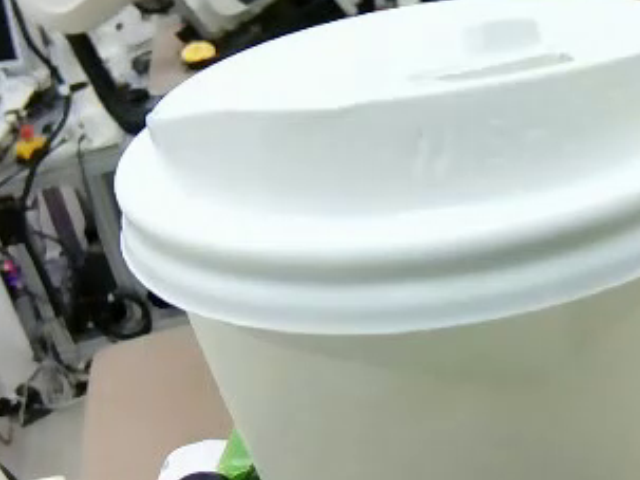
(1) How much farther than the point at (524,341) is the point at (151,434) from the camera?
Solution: 74.8 centimetres
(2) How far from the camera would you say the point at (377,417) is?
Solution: 7.9 centimetres
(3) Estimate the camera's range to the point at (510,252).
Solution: 6.5 centimetres
